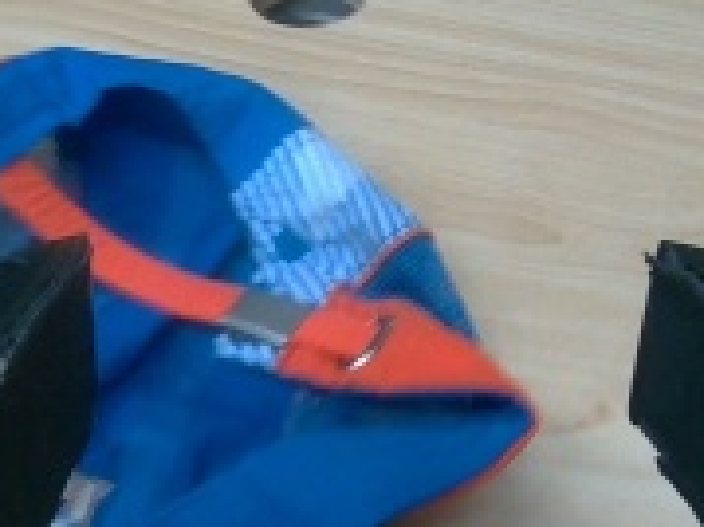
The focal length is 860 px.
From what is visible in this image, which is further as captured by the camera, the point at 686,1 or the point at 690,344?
the point at 686,1

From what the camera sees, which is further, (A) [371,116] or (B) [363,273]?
(A) [371,116]

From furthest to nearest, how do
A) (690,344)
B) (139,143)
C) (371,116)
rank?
(371,116) → (139,143) → (690,344)

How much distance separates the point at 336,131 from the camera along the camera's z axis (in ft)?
1.003

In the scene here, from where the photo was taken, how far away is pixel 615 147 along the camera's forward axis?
0.302m

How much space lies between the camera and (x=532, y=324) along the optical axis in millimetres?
252

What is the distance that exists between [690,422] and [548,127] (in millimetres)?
228

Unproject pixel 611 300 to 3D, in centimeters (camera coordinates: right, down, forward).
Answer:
(7.5, 1.1, 25.8)

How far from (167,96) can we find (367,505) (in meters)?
0.132

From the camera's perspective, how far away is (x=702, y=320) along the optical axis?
89mm

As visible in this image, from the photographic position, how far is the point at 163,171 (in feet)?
0.855

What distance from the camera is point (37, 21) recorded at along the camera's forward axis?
35.0 centimetres

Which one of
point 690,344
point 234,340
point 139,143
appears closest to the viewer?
point 690,344

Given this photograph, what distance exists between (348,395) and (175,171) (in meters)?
0.097

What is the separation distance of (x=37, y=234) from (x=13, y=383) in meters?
0.169

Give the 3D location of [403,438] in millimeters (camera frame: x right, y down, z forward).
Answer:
(11, 38, 189)

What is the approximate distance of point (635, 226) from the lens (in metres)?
0.277

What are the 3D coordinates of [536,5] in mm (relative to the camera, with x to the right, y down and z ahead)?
(75, -105, 356)

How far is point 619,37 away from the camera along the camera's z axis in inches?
13.49

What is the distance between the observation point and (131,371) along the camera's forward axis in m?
0.224

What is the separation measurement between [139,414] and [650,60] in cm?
23.4

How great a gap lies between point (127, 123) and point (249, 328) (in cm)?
8.1

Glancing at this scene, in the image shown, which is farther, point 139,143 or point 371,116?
point 371,116
